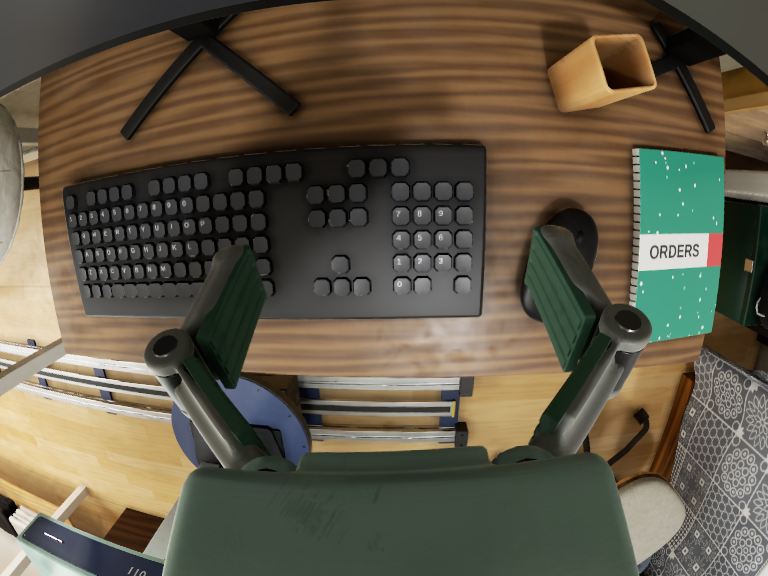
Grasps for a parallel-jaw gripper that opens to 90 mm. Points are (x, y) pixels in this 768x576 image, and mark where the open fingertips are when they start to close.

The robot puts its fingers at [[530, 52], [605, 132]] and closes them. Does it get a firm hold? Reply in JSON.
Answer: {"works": false, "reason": "slips"}

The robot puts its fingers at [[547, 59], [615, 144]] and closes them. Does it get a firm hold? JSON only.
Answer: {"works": false, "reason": "slips"}

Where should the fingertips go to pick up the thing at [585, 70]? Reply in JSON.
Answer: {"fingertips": [[567, 34], [641, 108]]}

